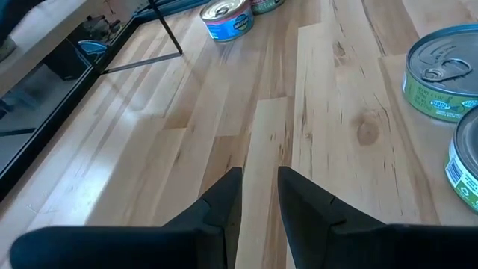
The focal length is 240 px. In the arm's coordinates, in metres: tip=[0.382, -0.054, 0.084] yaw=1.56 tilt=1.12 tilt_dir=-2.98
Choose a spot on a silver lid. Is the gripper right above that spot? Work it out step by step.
Silver lid: at (444, 53)
Spot straight below the gripper: (298, 245)
Gap right in the picture ≈ 0.147 m
Gap up in the picture ≈ 0.126 m
Picture right, in the arm's axes = (cos(yaw), sin(yaw)) = (cos(1.56), sin(1.56)) = (0.011, 1.000)
Picture up, in the arm's axes = (-sin(yaw), cos(yaw)) = (-1.000, 0.011)
Move = gap right · picture right + gap up · picture up = 0.147 · (0.011, 1.000) + 0.126 · (-1.000, 0.011) = (-0.124, 0.148) m
Goal = tip + move = (0.382, -0.054) + (-0.124, 0.148) = (0.258, 0.094) m
Length of the move = √((-0.124)² + 0.148²) = 0.193 m
Lined up (within 0.02 m)? 0.193 ≥ 0.02, so no
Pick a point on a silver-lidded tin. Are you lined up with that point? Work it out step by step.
Silver-lidded tin: at (461, 167)
Spot straight below the gripper: (298, 245)
Gap right in the picture ≈ 0.108 m
Gap up in the picture ≈ 0.025 m
Picture right, in the arm's axes = (cos(yaw), sin(yaw)) = (cos(1.56), sin(1.56)) = (0.011, 1.000)
Picture up, in the arm's axes = (-sin(yaw), cos(yaw)) = (-1.000, 0.011)
Move = gap right · picture right + gap up · picture up = 0.108 · (0.011, 1.000) + 0.025 · (-1.000, 0.011) = (-0.024, 0.108) m
Goal = tip + move = (0.382, -0.054) + (-0.024, 0.108) = (0.358, 0.054) m
Length of the move = √((-0.024)² + 0.108²) = 0.111 m
Lined up (within 0.02 m)? 0.111 ≥ 0.02, so no
